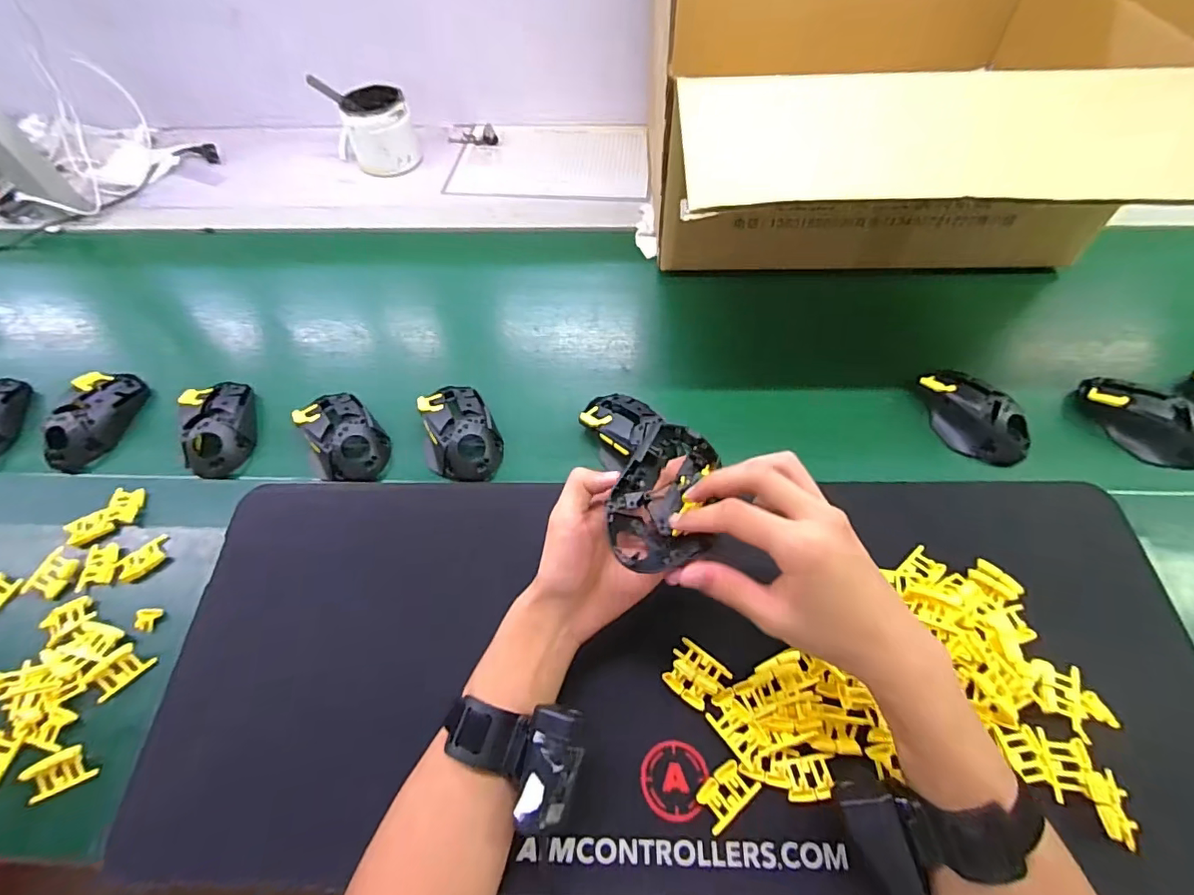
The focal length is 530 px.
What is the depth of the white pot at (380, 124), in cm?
79.7
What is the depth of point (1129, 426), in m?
0.48
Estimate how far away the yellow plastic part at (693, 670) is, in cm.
39.9
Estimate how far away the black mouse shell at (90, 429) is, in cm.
55.9
